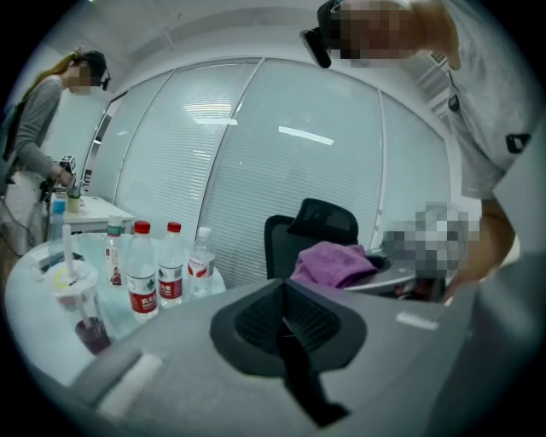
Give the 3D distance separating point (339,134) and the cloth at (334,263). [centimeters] About 94.2 cm apart.
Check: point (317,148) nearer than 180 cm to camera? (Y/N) Y
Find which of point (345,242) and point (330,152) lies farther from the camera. Point (330,152) is further away.
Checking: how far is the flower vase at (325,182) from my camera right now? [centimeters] I can't answer that: there isn't a flower vase in the photo.
